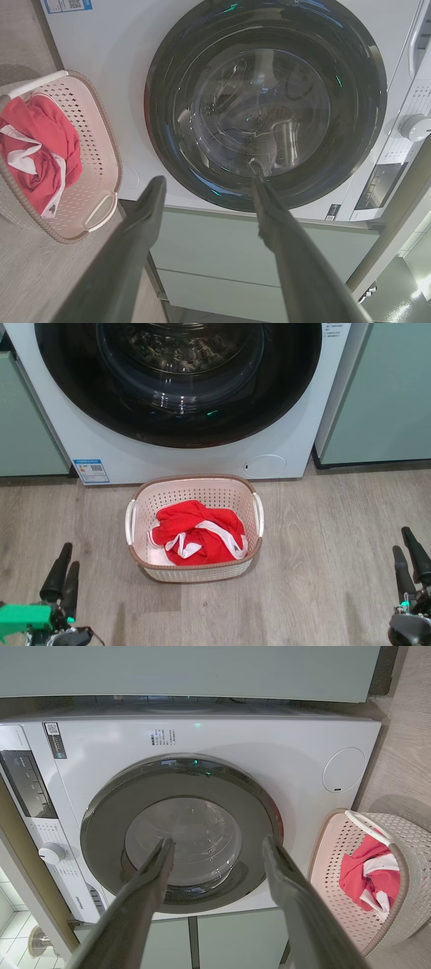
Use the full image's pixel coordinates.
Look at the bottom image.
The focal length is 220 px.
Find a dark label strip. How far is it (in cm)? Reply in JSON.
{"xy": [54, 739], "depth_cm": 41.1}
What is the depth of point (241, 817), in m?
0.524
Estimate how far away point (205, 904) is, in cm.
65.0
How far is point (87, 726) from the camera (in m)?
0.403
